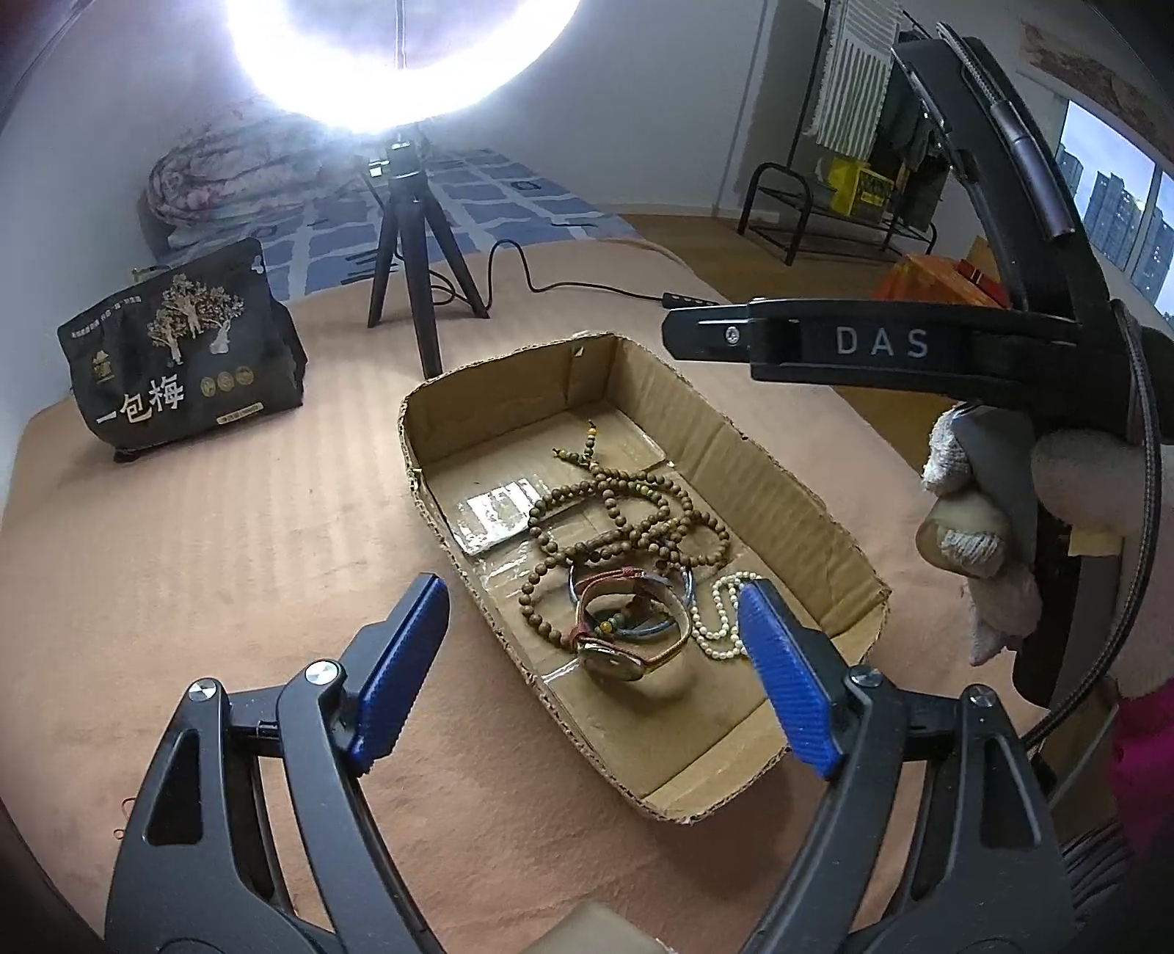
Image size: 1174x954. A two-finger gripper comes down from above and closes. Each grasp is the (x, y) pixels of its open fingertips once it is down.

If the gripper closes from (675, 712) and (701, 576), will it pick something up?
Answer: No

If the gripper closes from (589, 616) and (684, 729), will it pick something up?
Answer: No

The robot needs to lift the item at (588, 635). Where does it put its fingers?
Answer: [[553, 590], [693, 665]]

